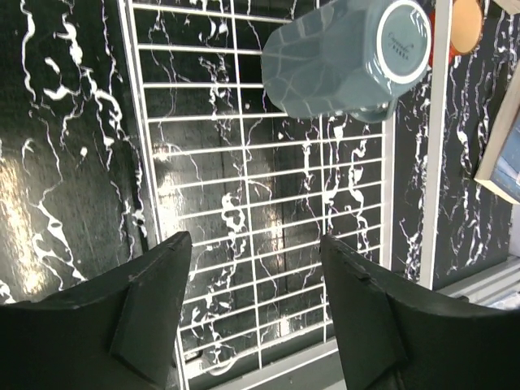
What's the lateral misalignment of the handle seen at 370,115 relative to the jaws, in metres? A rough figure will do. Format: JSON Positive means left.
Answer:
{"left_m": -0.10}
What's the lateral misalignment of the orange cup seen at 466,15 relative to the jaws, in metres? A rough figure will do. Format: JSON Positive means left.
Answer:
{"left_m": -0.24}
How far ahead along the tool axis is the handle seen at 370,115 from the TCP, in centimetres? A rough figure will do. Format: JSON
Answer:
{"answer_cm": 16}
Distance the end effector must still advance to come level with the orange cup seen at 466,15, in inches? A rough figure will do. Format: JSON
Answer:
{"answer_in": 12}
